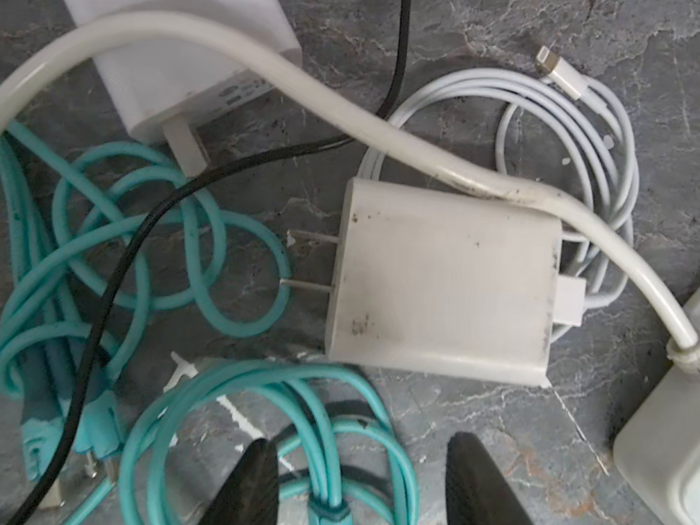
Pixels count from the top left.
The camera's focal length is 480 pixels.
Q1. Test item: indicate whether the white plug at (x=445, y=287) is located left or right of the gripper.
[1] left
[2] right
A1. 2

